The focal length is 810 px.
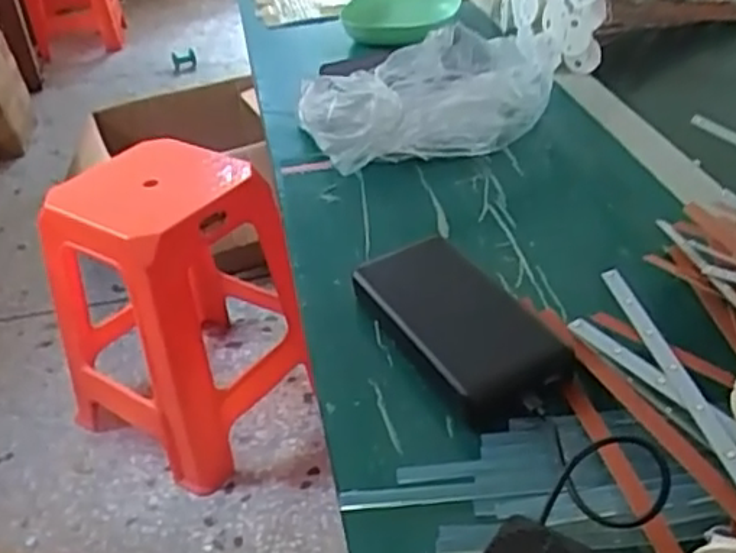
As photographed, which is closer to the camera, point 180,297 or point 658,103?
point 658,103

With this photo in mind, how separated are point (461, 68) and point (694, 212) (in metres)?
0.30

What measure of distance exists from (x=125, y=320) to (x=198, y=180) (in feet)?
1.20

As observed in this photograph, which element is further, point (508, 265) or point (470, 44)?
point (470, 44)

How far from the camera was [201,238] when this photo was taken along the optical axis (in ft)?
4.30

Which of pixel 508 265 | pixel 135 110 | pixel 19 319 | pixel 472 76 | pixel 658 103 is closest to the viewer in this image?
pixel 508 265

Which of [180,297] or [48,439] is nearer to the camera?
[180,297]

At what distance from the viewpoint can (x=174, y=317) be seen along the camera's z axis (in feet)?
4.44

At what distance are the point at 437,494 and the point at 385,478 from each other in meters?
0.03

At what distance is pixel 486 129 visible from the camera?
2.360 feet

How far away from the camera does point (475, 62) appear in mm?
774

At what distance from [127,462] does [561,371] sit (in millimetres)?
1243

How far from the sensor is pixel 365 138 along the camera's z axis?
654mm

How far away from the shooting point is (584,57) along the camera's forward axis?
2.823ft

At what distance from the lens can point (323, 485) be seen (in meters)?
1.41

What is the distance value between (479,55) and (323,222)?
0.823 ft

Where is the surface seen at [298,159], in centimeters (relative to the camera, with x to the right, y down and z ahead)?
(-6.6, -11.0, 77.1)

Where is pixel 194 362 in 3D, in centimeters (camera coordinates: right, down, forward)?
(-29.5, 14.6, 138.8)

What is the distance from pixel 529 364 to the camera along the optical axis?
1.447 feet

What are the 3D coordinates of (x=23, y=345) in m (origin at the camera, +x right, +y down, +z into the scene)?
(-0.797, 0.159, 1.904)

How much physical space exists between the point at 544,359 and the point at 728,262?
13.2 cm

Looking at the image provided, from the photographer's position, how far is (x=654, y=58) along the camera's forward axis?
970 millimetres

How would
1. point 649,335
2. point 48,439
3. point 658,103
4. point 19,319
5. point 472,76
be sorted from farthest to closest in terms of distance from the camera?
point 19,319 → point 48,439 → point 658,103 → point 472,76 → point 649,335
